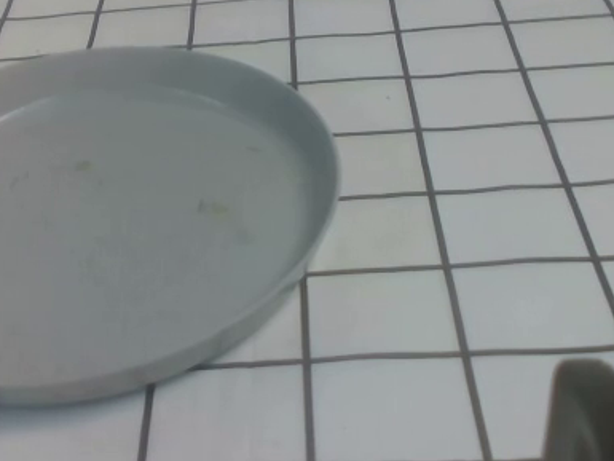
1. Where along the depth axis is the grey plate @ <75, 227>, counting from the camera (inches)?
13.0 in.
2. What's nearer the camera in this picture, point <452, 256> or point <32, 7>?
Point <452, 256>.
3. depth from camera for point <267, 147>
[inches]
14.1 in.
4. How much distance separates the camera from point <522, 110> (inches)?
14.9 in.
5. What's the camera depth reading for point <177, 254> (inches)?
12.5 in.
